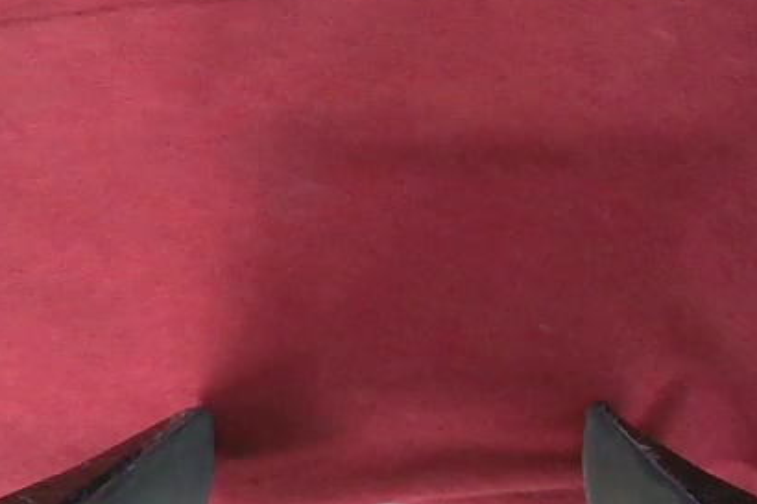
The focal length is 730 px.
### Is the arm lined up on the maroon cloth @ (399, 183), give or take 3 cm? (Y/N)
N

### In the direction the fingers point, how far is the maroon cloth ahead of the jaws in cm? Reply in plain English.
The axial distance from the jaws to the maroon cloth is 2.1 cm.

